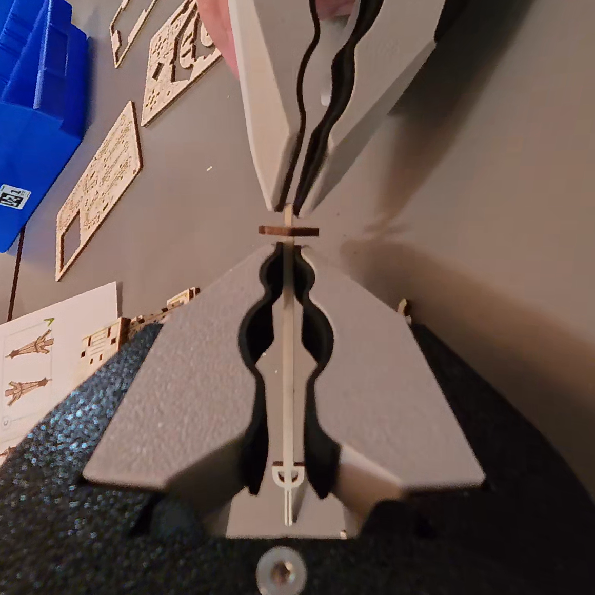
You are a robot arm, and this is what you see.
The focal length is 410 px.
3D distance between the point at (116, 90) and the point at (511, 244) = 41.0 centimeters
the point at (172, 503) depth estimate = 6.1 centimeters
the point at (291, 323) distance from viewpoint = 13.7 centimeters
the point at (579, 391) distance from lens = 10.7 centimeters
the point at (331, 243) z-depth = 17.3 centimeters
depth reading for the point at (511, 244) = 12.5 centimeters
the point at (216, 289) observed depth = 10.9 centimeters
